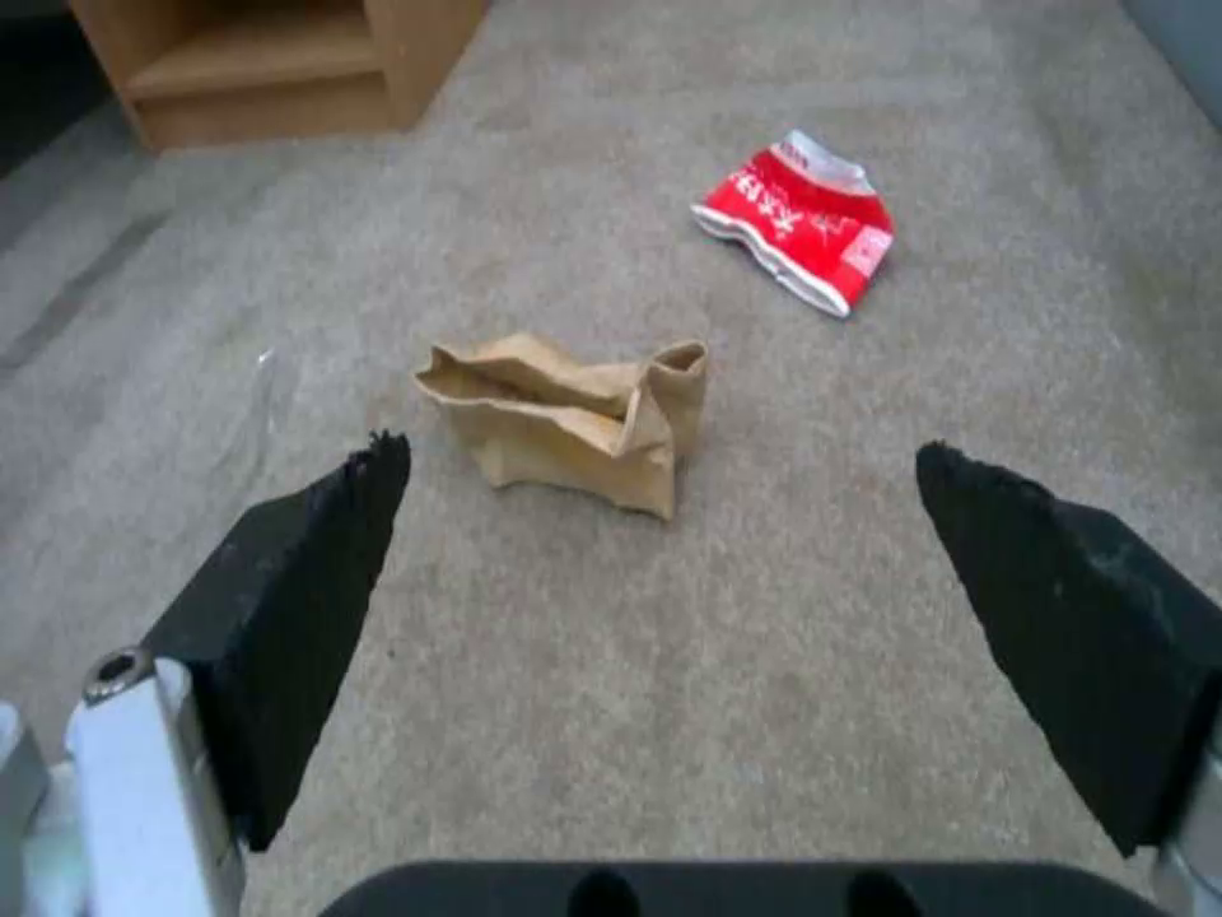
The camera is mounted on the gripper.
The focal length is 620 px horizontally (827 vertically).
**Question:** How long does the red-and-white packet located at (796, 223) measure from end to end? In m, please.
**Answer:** 0.149 metres

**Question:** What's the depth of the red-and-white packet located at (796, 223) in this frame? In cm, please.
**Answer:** 52.3 centimetres

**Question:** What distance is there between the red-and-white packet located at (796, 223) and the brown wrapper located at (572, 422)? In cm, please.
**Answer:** 28.0 centimetres

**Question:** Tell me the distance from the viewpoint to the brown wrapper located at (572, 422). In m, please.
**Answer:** 0.352 metres

